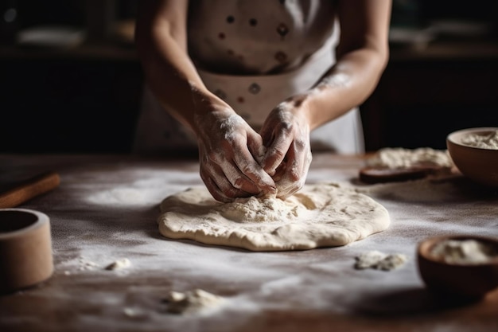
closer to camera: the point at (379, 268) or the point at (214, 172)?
the point at (379, 268)
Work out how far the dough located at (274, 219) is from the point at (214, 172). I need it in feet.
0.4 feet
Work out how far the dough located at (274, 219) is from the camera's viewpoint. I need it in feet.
4.3 feet
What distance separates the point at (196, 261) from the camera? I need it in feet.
3.9 feet
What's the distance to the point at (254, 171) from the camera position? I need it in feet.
4.3 feet
